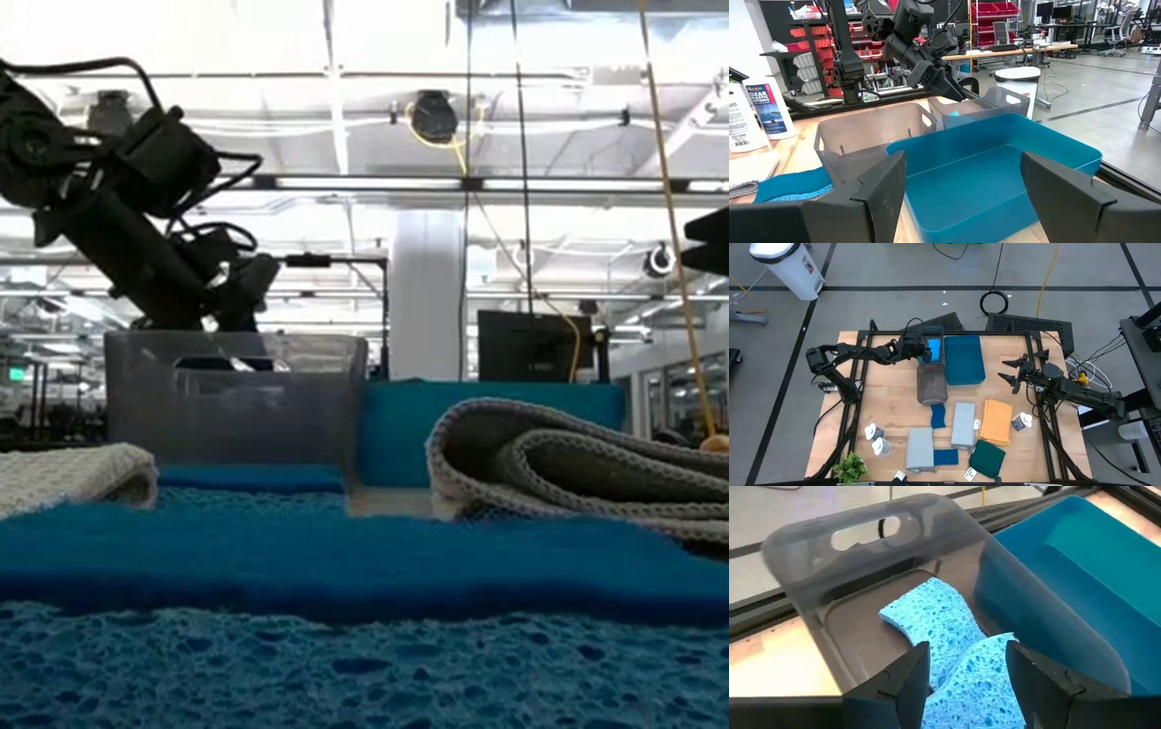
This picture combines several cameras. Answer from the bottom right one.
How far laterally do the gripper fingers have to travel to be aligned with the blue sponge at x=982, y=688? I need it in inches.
right by 0.5

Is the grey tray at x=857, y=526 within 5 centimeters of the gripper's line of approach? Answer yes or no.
No.

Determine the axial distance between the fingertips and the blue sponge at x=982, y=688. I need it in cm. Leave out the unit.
2.0

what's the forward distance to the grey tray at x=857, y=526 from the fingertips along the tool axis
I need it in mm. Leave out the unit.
78

